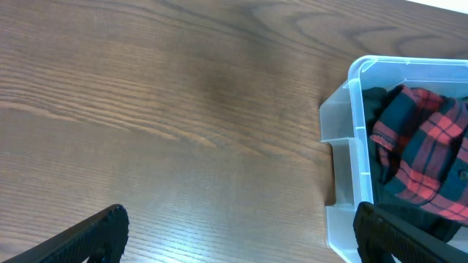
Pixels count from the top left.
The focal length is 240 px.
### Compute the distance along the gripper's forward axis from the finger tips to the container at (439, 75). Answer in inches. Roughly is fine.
9 inches.

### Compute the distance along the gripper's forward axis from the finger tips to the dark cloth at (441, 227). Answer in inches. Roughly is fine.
7 inches.

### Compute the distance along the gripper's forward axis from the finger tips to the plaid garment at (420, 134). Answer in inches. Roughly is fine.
8 inches.

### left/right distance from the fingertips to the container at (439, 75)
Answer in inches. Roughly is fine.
10 inches right.

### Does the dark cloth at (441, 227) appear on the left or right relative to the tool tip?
Right.

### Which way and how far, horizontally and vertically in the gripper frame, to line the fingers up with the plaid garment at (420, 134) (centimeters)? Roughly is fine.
23 centimeters right, 6 centimeters down.

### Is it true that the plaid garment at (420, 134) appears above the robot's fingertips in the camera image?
Yes.

